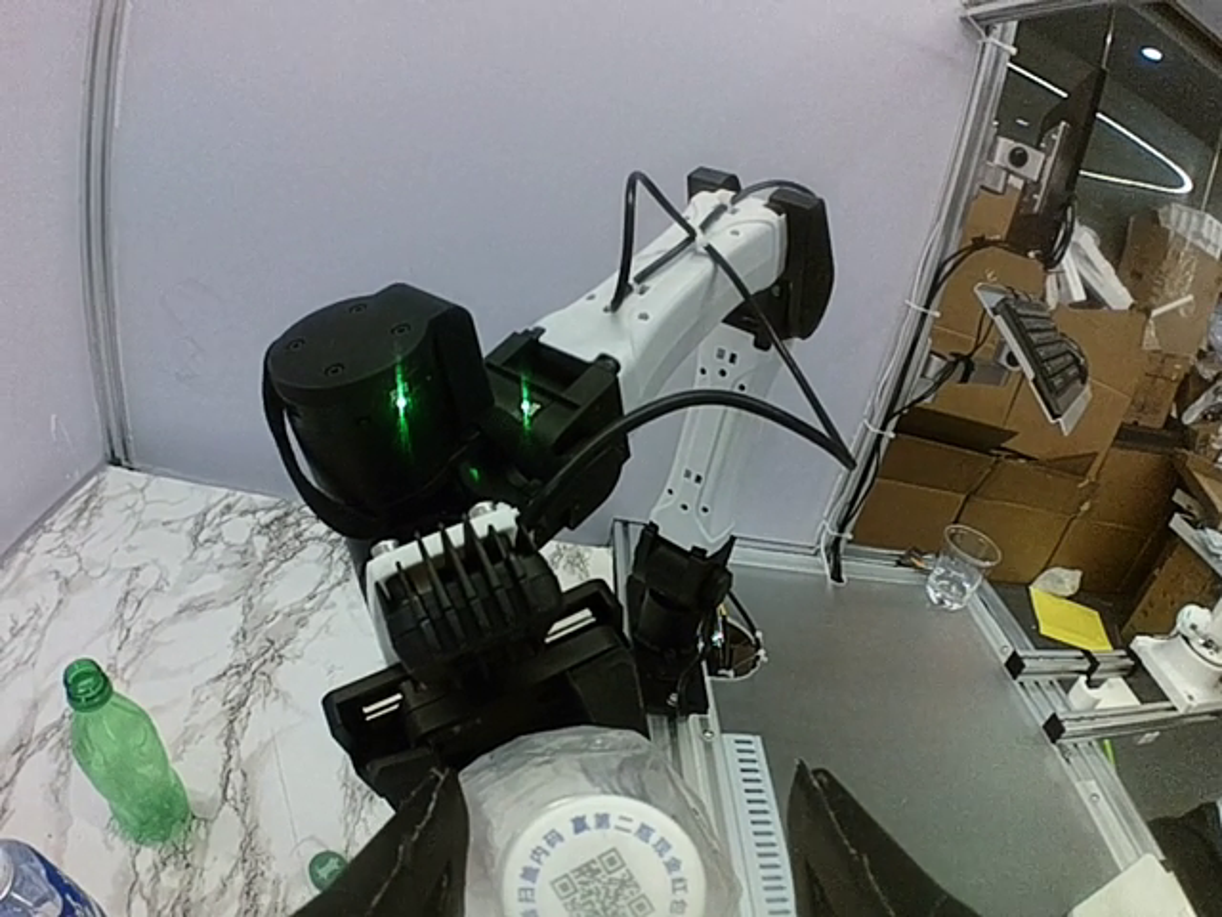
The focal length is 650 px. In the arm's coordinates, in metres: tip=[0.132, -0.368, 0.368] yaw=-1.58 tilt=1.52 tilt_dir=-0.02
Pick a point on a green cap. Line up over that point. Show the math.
Green cap: pixel (86, 686)
Spot straight below the gripper: below the picture
Offset right in the picture ≈ -0.280 m
Offset up in the picture ≈ 0.123 m
Picture right, in the arm's axes = (cos(yaw), sin(yaw)) = (cos(-1.58), sin(-1.58)) = (-0.009, -1.000)
Picture up, in the arm's axes = (-sin(yaw), cos(yaw)) = (1.000, -0.009)
Move = offset right × picture right + offset up × picture up = -0.280 × (-0.009, -1.000) + 0.123 × (1.000, -0.009) = (0.126, 0.279) m
Goal = tip + move = (0.132, -0.368) + (0.126, 0.279) = (0.258, -0.089) m
Length of the move = √(0.126² + 0.279²) = 0.306 m
Already lined up (within 0.02 m)? 0.306 ≥ 0.02, so no
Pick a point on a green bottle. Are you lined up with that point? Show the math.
Green bottle: pixel (121, 755)
Spot straight below the gripper: below the picture
Offset right in the picture ≈ -0.267 m
Offset up in the picture ≈ 0.115 m
Picture right, in the arm's axes = (cos(yaw), sin(yaw)) = (cos(-1.58), sin(-1.58)) = (-0.009, -1.000)
Picture up, in the arm's axes = (-sin(yaw), cos(yaw)) = (1.000, -0.009)
Move = offset right × picture right + offset up × picture up = -0.267 × (-0.009, -1.000) + 0.115 × (1.000, -0.009) = (0.117, 0.266) m
Goal = tip + move = (0.132, -0.368) + (0.117, 0.266) = (0.249, -0.102) m
Length of the move = √(0.117² + 0.266²) = 0.291 m
Lined up (within 0.02 m)? 0.291 ≥ 0.02, so no
